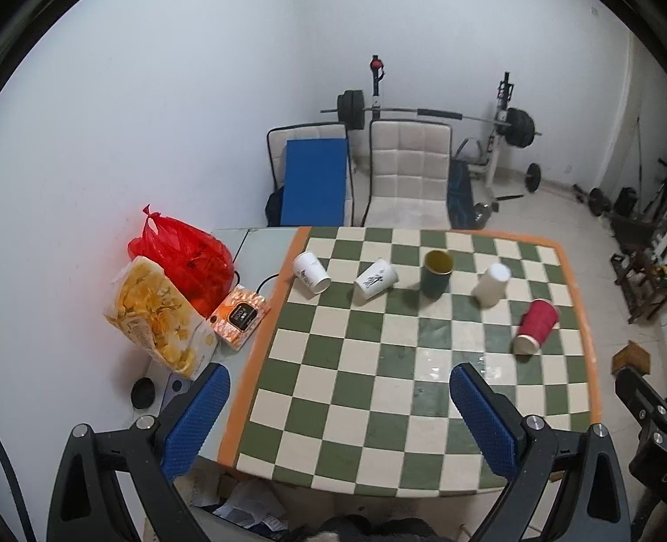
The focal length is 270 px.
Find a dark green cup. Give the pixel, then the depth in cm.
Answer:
(436,272), 55.9 cm

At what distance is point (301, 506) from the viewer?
841 millimetres

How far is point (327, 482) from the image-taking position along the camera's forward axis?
401 mm

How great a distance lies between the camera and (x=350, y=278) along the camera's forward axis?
708 mm

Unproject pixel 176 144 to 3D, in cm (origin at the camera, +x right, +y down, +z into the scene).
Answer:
(-48.1, -39.3, 66.4)

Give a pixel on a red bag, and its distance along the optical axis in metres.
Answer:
(184, 259), 0.583 metres

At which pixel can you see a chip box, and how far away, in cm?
(160, 317), 45.2 cm

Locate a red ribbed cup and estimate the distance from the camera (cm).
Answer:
(534,325), 48.2 cm

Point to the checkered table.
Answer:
(380, 383)

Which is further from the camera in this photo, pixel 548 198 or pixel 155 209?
pixel 548 198

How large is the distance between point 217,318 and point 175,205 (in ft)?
1.287

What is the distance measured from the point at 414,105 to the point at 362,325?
6.991 ft

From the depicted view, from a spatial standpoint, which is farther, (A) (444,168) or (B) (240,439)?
(A) (444,168)

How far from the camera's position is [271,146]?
1288 millimetres

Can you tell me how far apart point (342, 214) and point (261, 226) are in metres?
0.418

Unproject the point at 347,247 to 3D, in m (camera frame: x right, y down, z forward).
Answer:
(0.039, -0.068, 0.780)

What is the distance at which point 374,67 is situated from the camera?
1.552 metres

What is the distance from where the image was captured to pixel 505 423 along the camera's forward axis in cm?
6.6

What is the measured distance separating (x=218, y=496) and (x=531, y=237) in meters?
1.607

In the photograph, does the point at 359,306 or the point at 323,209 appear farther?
the point at 323,209

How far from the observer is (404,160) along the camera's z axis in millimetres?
1263

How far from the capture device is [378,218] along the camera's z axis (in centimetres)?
131.0

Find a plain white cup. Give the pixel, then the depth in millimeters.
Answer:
(492, 284), 560 millimeters
